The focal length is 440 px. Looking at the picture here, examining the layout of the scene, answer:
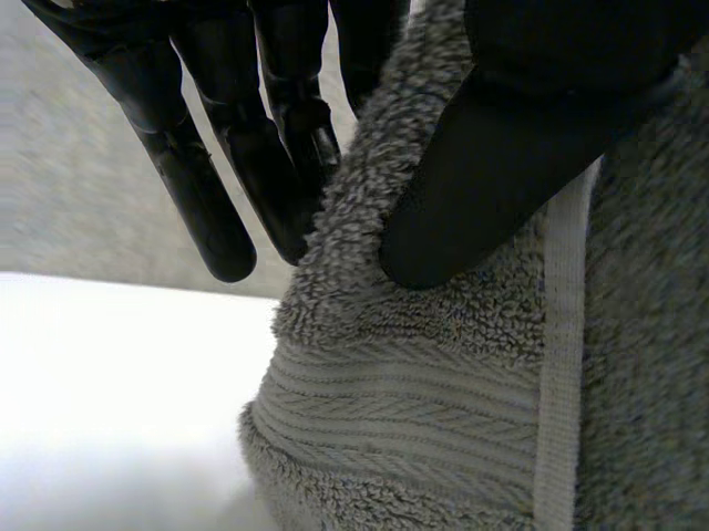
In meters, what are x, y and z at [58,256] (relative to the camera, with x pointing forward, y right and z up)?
(0.536, -0.370, 0.016)

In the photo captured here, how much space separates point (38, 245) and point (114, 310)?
158mm

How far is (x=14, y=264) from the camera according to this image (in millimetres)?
517

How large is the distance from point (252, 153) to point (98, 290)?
49.0 centimetres

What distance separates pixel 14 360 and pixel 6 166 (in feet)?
0.980

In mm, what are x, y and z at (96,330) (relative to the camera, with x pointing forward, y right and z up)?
(403, -241, -57)

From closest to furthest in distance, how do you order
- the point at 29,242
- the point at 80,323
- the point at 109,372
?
the point at 109,372 → the point at 80,323 → the point at 29,242

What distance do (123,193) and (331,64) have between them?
0.352 m

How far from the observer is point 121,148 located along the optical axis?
54.7 cm

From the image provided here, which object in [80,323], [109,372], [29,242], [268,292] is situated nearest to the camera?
[109,372]

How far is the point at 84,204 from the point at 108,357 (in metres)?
0.273

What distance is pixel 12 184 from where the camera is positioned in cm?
50.2

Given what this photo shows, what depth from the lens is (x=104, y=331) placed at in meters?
0.404

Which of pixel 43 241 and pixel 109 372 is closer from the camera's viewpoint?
pixel 109 372

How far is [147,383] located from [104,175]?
1.088 feet

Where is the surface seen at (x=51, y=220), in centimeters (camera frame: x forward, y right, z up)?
(52.6, -37.1, 5.9)

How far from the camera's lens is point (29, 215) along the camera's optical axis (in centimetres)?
51.5

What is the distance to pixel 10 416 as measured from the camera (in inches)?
10.11

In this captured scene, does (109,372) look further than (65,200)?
No

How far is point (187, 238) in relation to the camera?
606 mm

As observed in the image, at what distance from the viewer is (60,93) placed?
0.507 m

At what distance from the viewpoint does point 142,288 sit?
0.576 m
